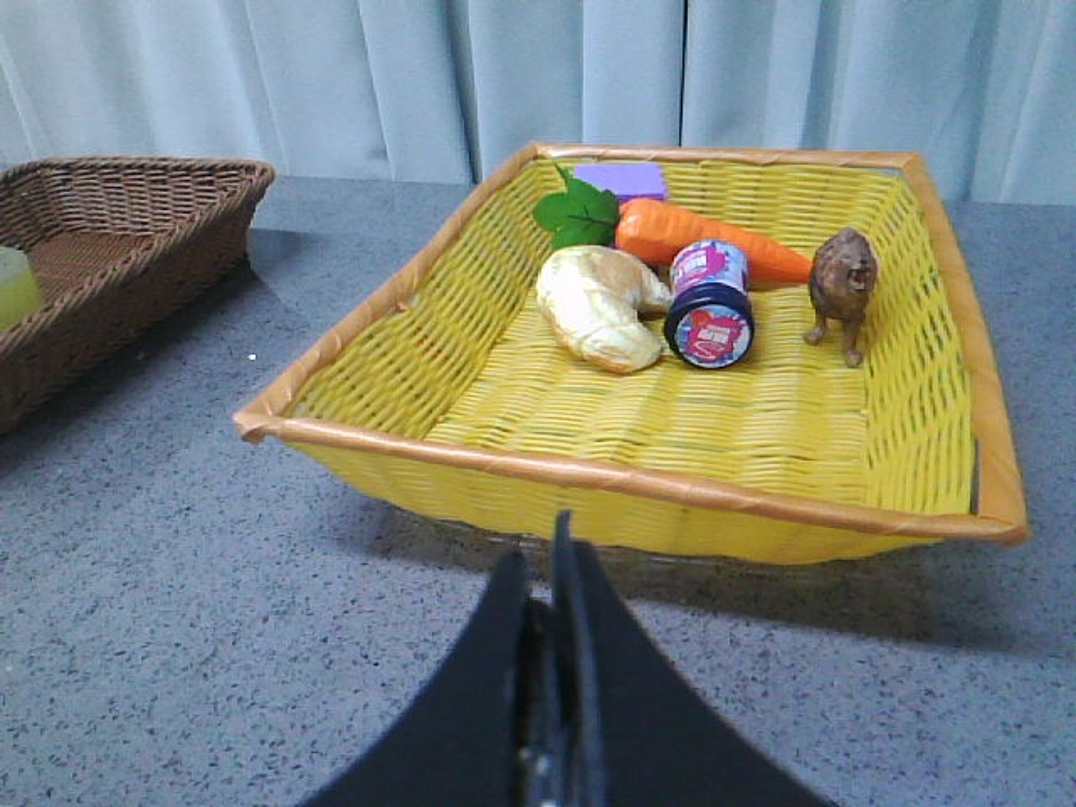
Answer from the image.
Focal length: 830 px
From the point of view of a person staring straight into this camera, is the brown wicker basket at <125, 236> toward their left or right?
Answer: Right
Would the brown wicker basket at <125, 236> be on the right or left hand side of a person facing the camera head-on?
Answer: Right
